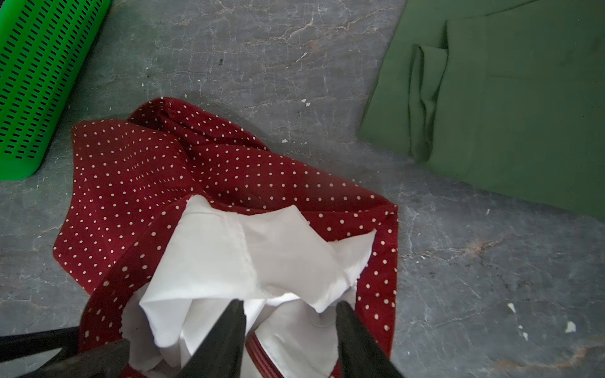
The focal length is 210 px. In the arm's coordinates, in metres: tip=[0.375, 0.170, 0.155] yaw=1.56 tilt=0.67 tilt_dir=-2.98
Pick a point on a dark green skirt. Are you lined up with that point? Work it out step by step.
Dark green skirt: pixel (508, 115)
Where the gripper would land if lowered vertically: (309, 265)
Offset right in the picture ≈ 0.197 m
Offset up in the picture ≈ 0.138 m
Picture right, in the arm's axes = (cos(yaw), sin(yaw)) = (cos(1.56), sin(1.56)) = (0.011, 1.000)
Picture up, in the arm's axes = (-sin(yaw), cos(yaw)) = (-1.000, 0.011)
Move = offset right × picture right + offset up × picture up = 0.197 × (0.011, 1.000) + 0.138 × (-1.000, 0.011) = (-0.136, 0.199) m
New position = tip + move = (0.375, 0.170) + (-0.136, 0.199) = (0.239, 0.369) m
Length of the move = √((-0.136)² + 0.199²) = 0.241 m
Lined up (within 0.02 m)? 0.241 ≥ 0.02, so no
